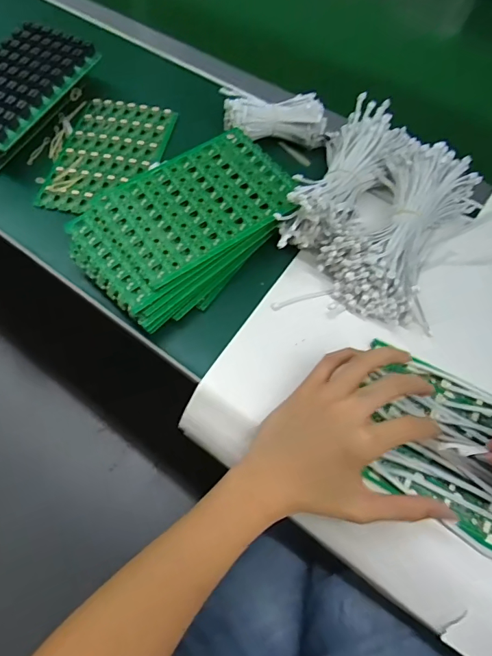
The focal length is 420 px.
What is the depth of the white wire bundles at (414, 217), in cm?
42.4
